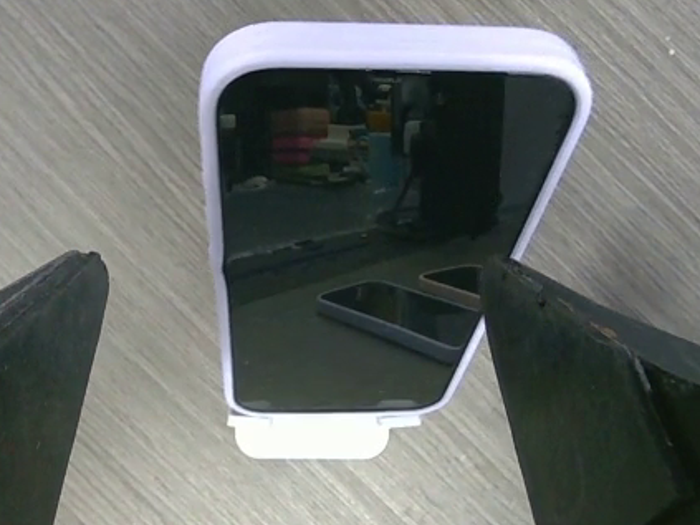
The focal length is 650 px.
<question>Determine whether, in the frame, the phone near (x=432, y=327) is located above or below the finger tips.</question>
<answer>Below</answer>
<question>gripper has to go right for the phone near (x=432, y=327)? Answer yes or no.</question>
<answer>Yes</answer>
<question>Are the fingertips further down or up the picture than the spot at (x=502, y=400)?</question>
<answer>Up</answer>
